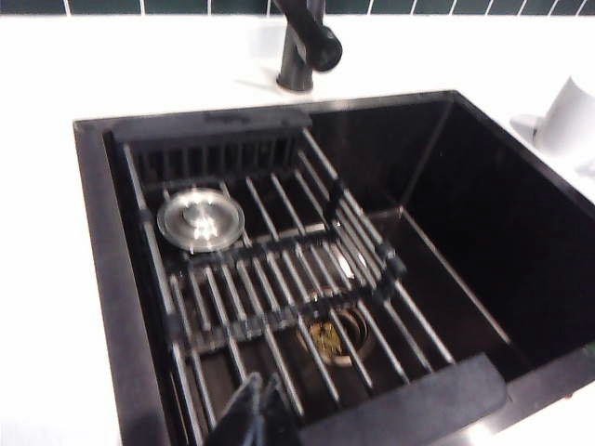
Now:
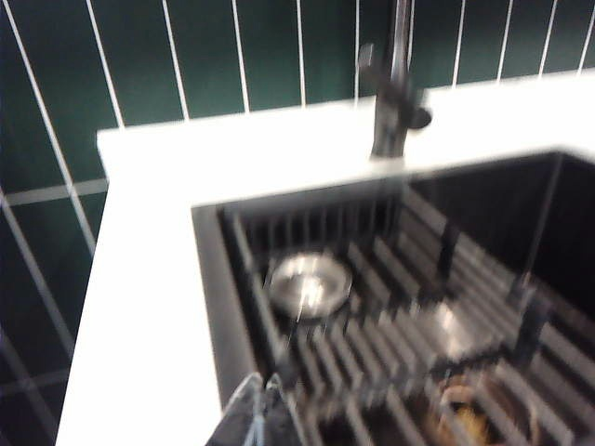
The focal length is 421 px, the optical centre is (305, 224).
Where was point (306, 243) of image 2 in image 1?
[203, 175]
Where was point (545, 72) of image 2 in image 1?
[455, 10]
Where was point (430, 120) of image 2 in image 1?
[338, 61]
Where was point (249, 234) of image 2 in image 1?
[142, 164]
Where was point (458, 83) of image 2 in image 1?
[373, 11]
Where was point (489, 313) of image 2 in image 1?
[358, 261]
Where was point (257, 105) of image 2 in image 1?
[154, 7]
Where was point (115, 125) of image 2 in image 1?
out of view
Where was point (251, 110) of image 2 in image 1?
[147, 12]
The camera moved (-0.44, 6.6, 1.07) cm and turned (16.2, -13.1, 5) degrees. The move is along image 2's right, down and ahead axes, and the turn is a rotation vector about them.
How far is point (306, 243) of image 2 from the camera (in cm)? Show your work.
In image 1: (203, 175)
Lens distortion: small
With the camera's turn undone = (203, 175) rotated by (-16.2, 13.1, -5) degrees = (303, 300)
Disparity in y = 300 − 243 = 57 px
Pixels from centre = 300 − 224 = 76 px
Depth = (focal length × move down − pixels from centre × move ahead) / disparity = (421 × 6.6 − 76 × 1.07) / 57 = (2778.6 − 81.32) / 57 = 2697.28 / 57 = 47.3 cm
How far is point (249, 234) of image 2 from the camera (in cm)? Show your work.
In image 1: (142, 164)
Lens distortion: small
With the camera's turn undone = (142, 164) rotated by (-16.2, 13.1, -5) degrees = (246, 294)
Disparity in y = 294 − 234 = 60 px
Pixels from centre = 294 − 224 = 70 px
Depth = (focal length × move down − pixels from centre × move ahead) / disparity = (421 × 6.6 − 70 × 1.07) / 60 = (2778.6 − 74.9) / 60 = 2703.7 / 60 = 45.1 cm
